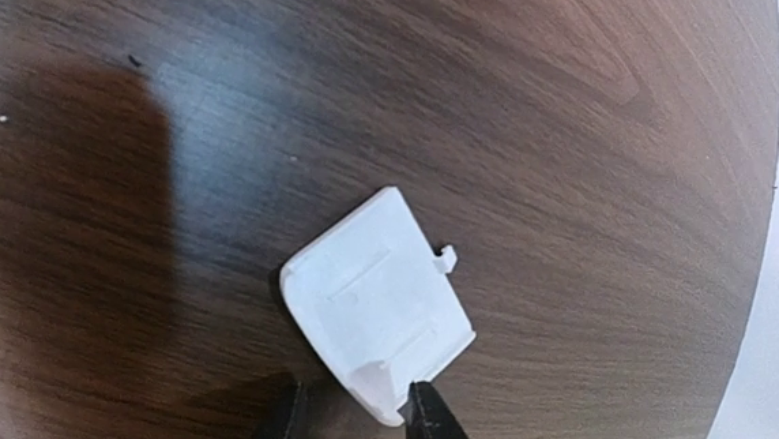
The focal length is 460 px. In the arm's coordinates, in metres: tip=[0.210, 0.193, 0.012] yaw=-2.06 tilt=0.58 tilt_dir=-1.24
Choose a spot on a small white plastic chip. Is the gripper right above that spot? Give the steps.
Small white plastic chip: at (368, 295)
Going straight down, the gripper lands at: (347, 394)
Error right in the picture ≈ 0.005 m
Error up in the picture ≈ 0.024 m
Picture right, in the arm's axes = (cos(yaw), sin(yaw)) = (cos(-2.06), sin(-2.06)) = (-0.470, -0.883)
Picture up, in the arm's axes = (-sin(yaw), cos(yaw)) = (0.883, -0.470)
Move = error right × picture right + error up × picture up = 0.005 × (-0.470, -0.883) + 0.024 × (0.883, -0.470) = (0.019, -0.016) m
New position = tip + move = (0.210, 0.193) + (0.019, -0.016) = (0.229, 0.177) m
Distance to move = √(0.019² + (-0.016)²) = 0.025 m
Lined up (within 0.02 m)? 0.025 ≥ 0.02, so no
